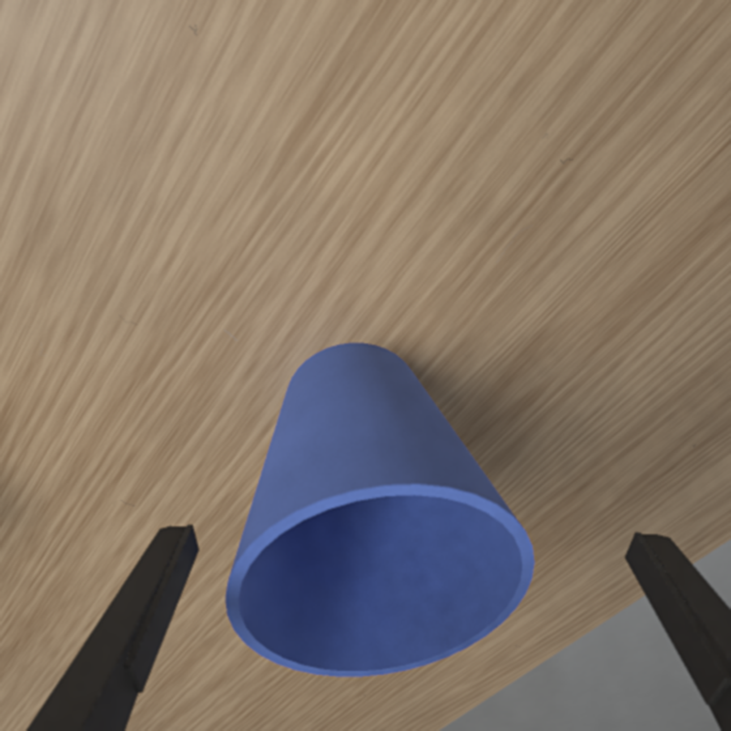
Seen from the camera, the cup at (x=376, y=551) lies at a depth of 16 centimetres.
From the lens, the spot at pixel (x=495, y=67) is about 13 centimetres away.
The camera depth at the spot at pixel (x=667, y=466) is 22 centimetres.
